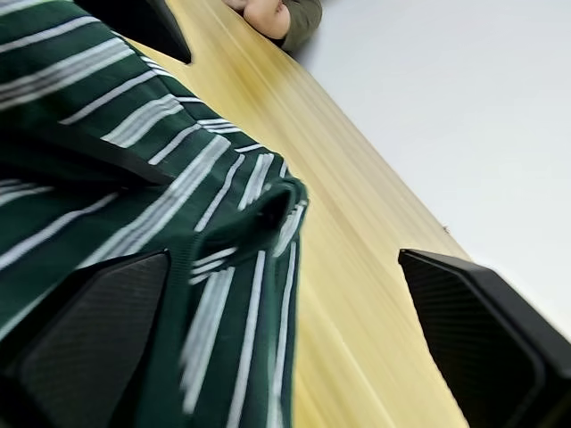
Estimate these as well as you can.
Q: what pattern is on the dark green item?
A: White and grey stripes
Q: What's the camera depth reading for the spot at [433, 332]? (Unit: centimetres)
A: 7.9
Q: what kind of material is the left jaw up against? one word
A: Fabric
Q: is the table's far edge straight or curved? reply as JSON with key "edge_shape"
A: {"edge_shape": "straight"}
